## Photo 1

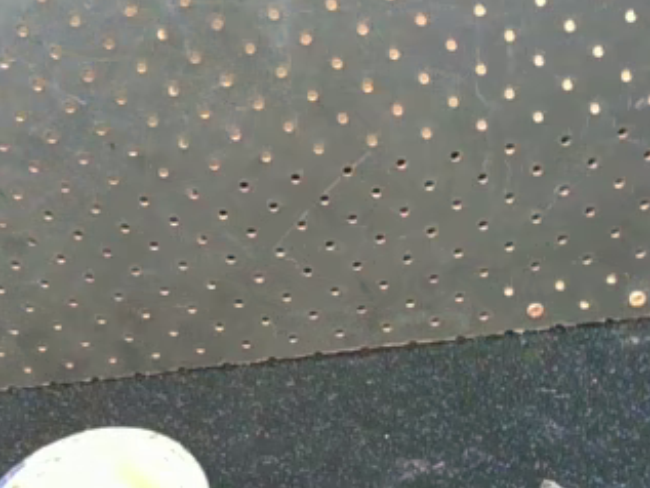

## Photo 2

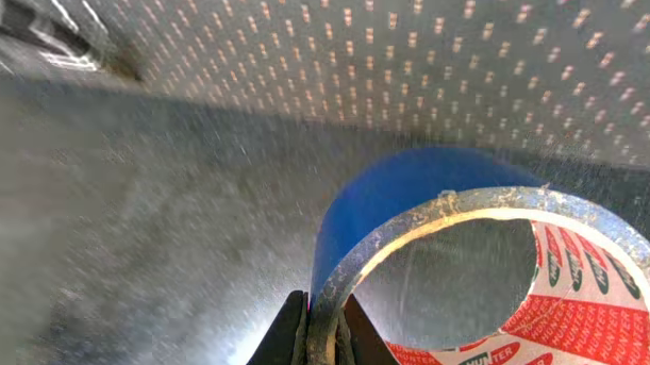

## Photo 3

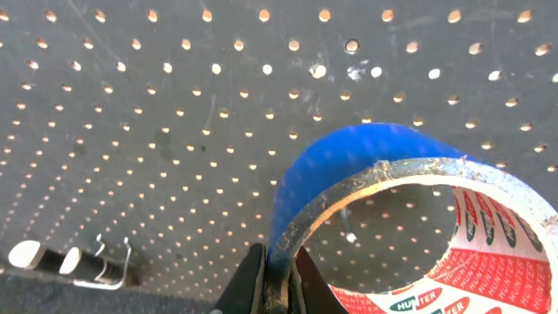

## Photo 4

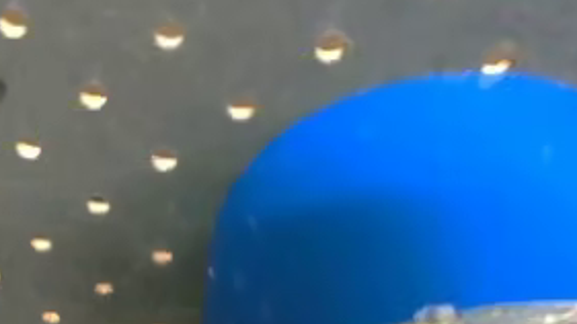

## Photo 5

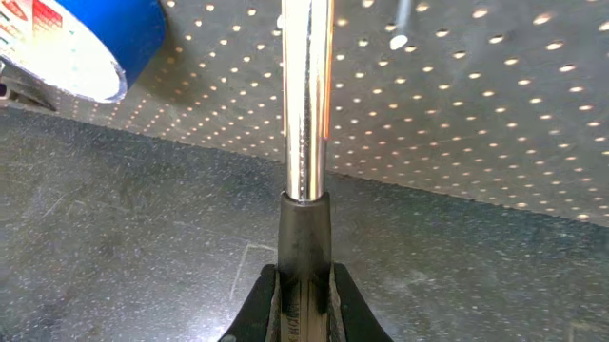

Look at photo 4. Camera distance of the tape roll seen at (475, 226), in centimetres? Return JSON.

{"value_cm": 8.2}

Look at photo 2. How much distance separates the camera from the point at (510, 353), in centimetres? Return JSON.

{"value_cm": 11.7}

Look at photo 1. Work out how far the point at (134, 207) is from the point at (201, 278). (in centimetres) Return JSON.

{"value_cm": 5.1}

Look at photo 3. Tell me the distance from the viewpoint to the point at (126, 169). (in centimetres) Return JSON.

{"value_cm": 20.0}

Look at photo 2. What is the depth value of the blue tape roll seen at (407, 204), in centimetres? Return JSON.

{"value_cm": 7.0}

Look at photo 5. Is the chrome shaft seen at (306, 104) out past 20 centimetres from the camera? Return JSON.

{"value": false}

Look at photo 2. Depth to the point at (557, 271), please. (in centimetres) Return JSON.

{"value_cm": 11.2}

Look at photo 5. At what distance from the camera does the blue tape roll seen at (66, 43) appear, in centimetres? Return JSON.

{"value_cm": 16.9}

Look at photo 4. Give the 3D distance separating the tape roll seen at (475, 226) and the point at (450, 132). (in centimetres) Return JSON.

{"value_cm": 2.0}

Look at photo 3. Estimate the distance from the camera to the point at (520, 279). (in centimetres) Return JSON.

{"value_cm": 8.8}

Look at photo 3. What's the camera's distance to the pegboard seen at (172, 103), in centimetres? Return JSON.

{"value_cm": 16.0}

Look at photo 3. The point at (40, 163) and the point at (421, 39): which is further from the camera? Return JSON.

{"value": "point at (40, 163)"}

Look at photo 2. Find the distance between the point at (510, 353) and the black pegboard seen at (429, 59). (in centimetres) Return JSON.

{"value_cm": 16.8}

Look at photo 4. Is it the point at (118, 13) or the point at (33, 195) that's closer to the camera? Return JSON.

{"value": "point at (118, 13)"}

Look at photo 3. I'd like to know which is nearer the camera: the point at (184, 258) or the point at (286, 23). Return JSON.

{"value": "point at (286, 23)"}

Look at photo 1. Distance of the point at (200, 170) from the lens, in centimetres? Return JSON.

{"value_cm": 32.8}

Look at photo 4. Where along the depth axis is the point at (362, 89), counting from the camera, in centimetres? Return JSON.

{"value_cm": 11.4}

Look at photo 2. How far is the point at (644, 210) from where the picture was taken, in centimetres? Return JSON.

{"value_cm": 26.4}

